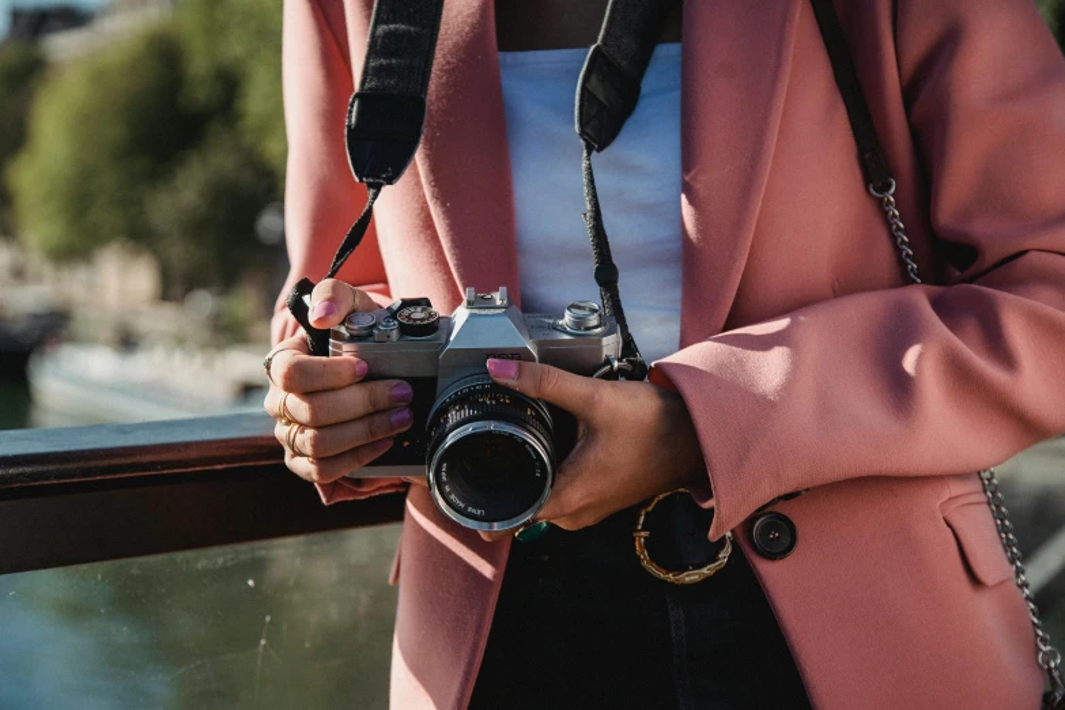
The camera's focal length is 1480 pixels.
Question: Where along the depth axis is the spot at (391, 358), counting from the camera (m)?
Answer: Its depth is about 0.751 m.

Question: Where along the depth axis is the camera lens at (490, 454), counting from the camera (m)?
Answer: Its depth is about 0.733 m.

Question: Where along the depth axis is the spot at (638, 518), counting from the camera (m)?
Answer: Its depth is about 0.759 m.

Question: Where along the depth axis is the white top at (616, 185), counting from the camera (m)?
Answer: Its depth is about 0.798 m.

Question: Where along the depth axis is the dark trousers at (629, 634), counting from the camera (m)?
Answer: Its depth is about 0.765 m.

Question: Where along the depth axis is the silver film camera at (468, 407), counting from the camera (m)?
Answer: Its depth is about 0.708 m.

